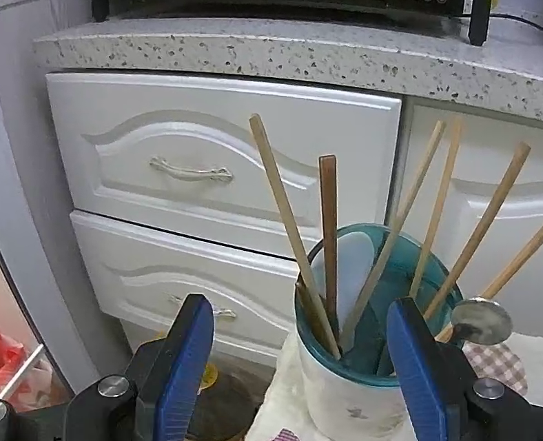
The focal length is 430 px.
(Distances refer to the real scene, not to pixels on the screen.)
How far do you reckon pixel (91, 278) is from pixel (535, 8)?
~0.945 metres
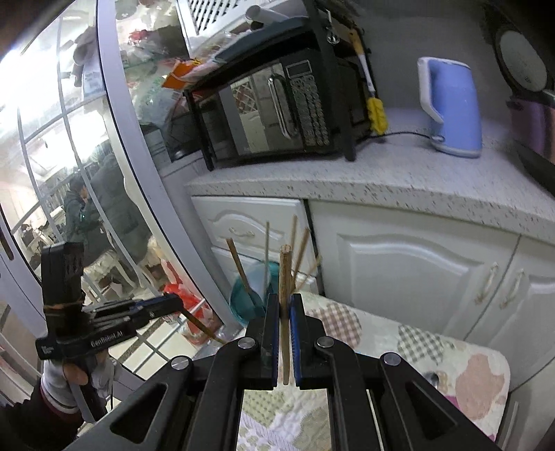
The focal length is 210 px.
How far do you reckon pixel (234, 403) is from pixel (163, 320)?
~1.491 metres
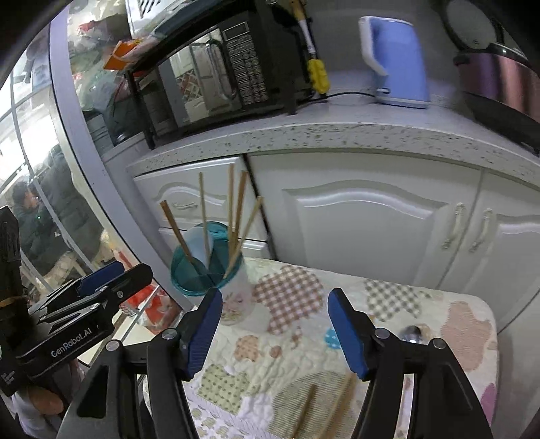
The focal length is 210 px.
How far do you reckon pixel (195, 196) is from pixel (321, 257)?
~0.344 metres
